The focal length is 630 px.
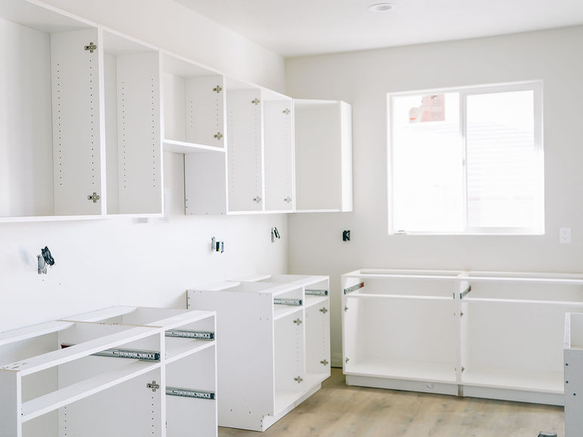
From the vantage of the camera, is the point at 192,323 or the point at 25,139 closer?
the point at 25,139

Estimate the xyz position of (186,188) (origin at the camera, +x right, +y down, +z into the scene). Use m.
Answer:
(-0.66, -0.19, 3.94)

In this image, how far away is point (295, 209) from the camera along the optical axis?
4835 mm

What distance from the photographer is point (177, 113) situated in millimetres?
3811

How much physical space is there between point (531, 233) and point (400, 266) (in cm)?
103

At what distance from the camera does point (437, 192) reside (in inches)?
206

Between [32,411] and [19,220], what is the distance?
2.37ft

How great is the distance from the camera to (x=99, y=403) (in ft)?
9.11

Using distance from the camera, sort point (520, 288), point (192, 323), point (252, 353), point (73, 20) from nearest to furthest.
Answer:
point (73, 20)
point (192, 323)
point (252, 353)
point (520, 288)

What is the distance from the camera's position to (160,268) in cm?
366

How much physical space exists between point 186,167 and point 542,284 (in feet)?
8.98

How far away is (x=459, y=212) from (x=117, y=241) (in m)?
2.93

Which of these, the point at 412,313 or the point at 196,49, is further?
the point at 412,313

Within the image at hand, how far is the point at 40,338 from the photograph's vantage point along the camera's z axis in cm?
274

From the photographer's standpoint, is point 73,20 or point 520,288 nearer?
point 73,20

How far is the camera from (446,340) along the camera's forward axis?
5.06m

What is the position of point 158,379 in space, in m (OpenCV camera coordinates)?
(-0.57, 0.69, 2.68)

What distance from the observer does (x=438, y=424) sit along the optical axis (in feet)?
13.0

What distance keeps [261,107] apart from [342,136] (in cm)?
110

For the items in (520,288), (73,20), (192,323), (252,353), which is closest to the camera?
(73,20)

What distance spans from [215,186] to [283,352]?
1360 mm

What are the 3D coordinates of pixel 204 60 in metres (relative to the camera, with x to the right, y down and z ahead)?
(-0.58, -1.06, 4.16)

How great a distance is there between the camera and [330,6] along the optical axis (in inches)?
158
